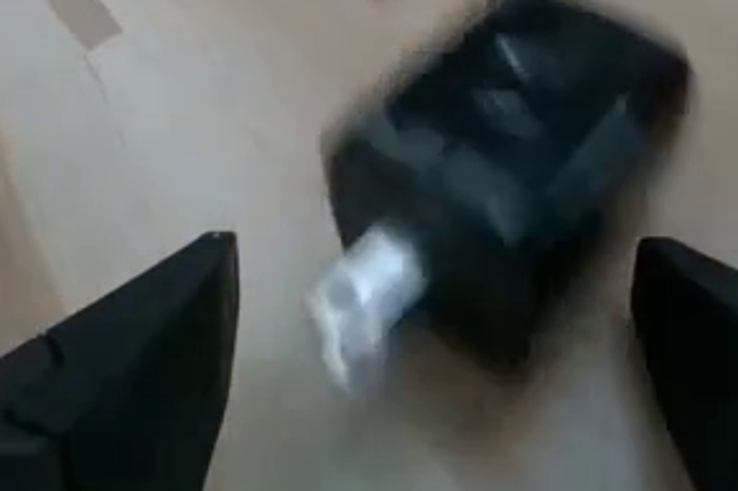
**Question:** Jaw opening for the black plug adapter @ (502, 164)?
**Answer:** 0.03 m

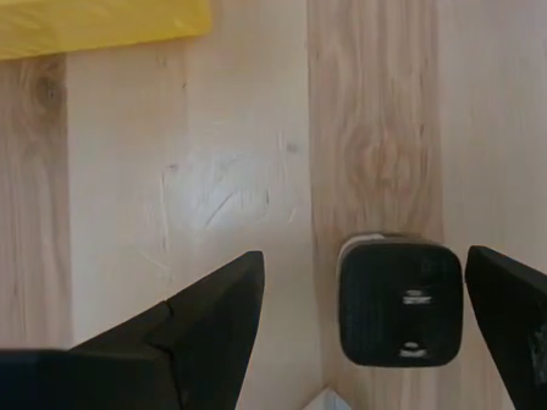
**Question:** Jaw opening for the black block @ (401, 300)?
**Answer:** 0.03 m

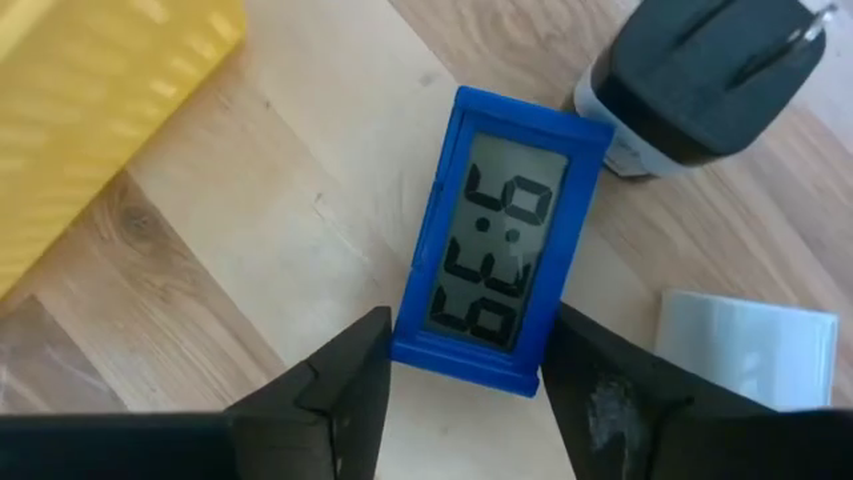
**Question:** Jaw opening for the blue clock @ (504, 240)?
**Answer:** 0.03 m

